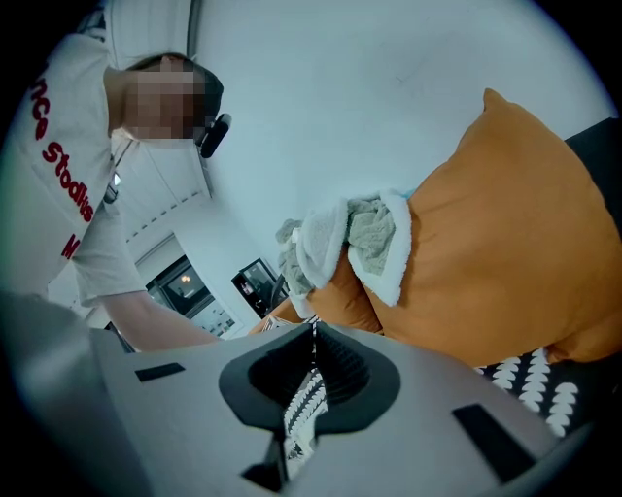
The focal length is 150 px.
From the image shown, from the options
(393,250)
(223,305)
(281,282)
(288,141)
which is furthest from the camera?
(223,305)

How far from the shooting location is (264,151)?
2.368 feet

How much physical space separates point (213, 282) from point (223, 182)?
1693 mm

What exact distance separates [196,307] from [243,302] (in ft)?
3.176

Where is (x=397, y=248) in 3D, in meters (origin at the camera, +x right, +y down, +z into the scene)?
(0.163, -0.007, 0.270)

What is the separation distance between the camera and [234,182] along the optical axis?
1313mm

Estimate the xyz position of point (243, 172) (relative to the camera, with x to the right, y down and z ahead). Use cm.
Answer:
(-61.0, -66.3, 105.6)

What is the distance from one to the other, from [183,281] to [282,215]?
8.700 ft

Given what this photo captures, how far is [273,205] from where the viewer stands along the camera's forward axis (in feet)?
3.304

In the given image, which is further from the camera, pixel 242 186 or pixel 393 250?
pixel 242 186

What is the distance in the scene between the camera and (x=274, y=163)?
72.6cm

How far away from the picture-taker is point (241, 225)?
2143 millimetres

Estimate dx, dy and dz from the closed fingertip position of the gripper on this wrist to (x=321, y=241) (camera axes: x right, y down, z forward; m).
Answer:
(0.020, -0.081, 0.294)

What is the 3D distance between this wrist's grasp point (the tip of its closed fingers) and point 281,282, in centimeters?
179.9

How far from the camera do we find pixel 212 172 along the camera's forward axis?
1785mm

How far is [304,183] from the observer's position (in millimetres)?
662

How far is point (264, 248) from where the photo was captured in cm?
183.4

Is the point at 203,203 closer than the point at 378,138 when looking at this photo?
No

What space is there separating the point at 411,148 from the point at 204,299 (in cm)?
327.5

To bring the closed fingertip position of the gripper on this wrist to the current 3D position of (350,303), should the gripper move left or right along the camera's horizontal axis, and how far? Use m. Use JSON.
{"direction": "right", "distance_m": 0.118}

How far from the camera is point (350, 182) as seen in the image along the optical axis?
0.495m

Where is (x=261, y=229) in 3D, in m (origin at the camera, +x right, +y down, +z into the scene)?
(-0.588, -0.236, 1.509)

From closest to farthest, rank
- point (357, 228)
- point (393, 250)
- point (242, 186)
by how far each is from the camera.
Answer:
point (393, 250) → point (357, 228) → point (242, 186)

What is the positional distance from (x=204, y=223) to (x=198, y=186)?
28.86 inches

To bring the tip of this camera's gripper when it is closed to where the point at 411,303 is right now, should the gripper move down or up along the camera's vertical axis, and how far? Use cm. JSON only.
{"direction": "down", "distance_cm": 6.7}

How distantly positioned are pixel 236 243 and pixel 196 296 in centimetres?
129.5

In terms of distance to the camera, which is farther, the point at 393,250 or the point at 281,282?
the point at 281,282
